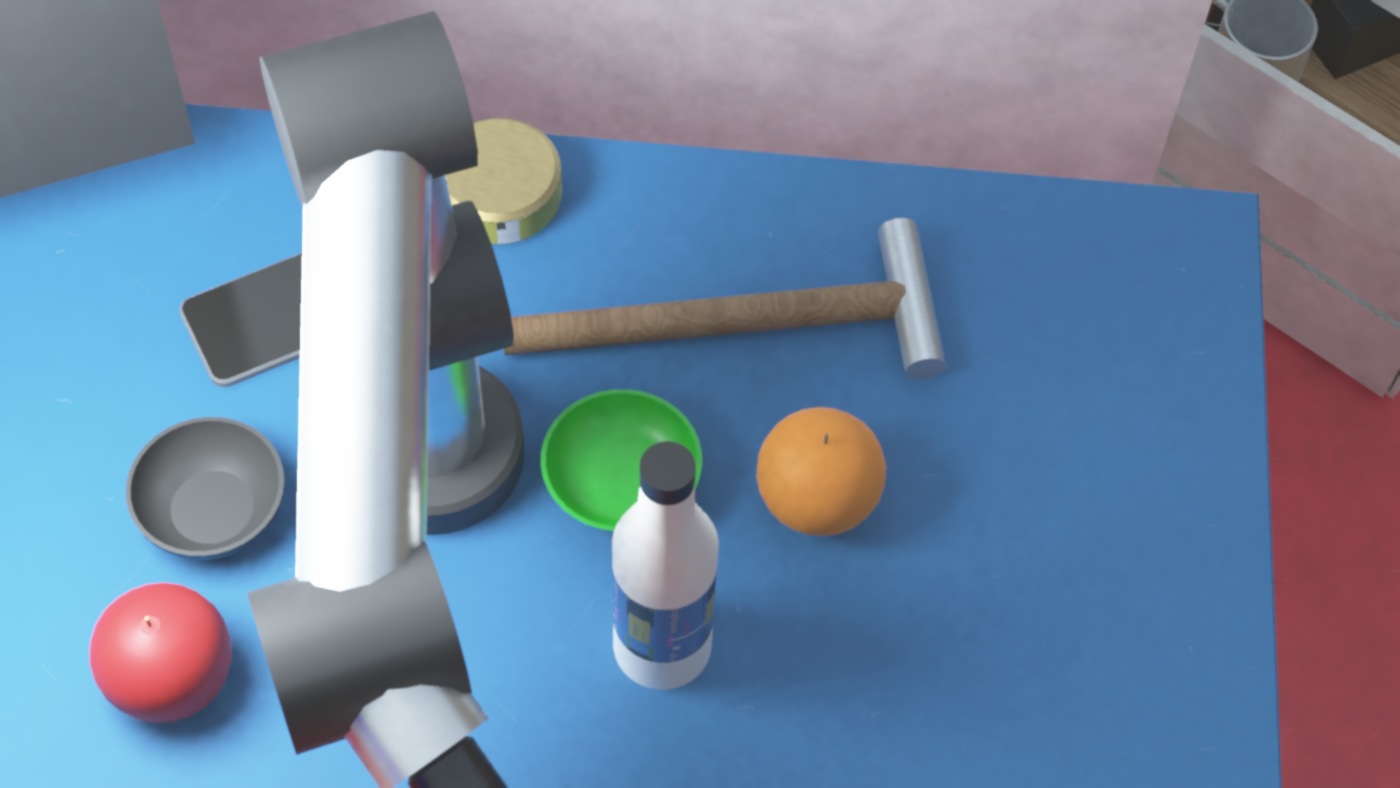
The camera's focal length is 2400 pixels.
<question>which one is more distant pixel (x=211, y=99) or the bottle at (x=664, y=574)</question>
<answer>Pixel (x=211, y=99).</answer>
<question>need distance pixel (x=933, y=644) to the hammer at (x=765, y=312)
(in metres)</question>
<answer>0.25 m.</answer>
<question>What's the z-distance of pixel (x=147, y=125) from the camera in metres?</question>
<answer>1.53 m.</answer>
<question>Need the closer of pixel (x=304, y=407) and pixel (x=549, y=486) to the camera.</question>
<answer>Pixel (x=304, y=407).</answer>
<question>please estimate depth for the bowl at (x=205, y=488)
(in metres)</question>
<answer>1.51 m.</answer>
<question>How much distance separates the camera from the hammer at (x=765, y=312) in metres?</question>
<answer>1.57 m.</answer>
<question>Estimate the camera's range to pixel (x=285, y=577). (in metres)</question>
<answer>1.49 m.</answer>
